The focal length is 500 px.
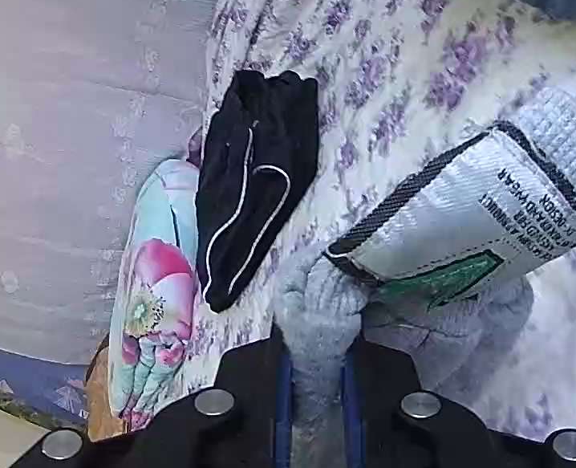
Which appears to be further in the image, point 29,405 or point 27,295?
point 29,405

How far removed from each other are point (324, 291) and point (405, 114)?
0.304m

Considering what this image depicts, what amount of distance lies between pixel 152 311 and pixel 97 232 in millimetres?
470

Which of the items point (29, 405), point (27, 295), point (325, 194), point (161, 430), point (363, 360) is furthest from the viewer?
point (29, 405)

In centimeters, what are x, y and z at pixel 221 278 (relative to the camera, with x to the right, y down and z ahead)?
(-8.4, 5.8, 62.9)

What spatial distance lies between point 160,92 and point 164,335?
1.563ft

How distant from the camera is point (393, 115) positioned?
395 millimetres

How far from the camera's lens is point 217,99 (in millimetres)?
846

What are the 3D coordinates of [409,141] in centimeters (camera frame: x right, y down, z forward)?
(9.1, -6.9, 36.0)

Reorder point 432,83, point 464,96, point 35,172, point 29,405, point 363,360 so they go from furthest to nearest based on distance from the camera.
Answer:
1. point 29,405
2. point 35,172
3. point 432,83
4. point 464,96
5. point 363,360

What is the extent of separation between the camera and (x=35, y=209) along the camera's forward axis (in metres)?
1.104

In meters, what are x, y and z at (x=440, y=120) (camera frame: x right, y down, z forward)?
(0.106, -0.077, 0.326)

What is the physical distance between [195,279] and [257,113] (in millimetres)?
414

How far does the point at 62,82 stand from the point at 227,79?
38.0 cm

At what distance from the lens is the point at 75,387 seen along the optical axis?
169.9 cm

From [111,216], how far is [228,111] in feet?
2.184

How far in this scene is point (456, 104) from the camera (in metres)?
0.309

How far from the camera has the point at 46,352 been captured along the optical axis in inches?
57.15

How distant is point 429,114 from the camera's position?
34.2 cm

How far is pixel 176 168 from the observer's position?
3.346 ft

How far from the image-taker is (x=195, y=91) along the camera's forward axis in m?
0.938

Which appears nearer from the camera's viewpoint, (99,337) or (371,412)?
(371,412)

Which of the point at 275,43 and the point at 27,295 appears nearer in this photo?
the point at 275,43
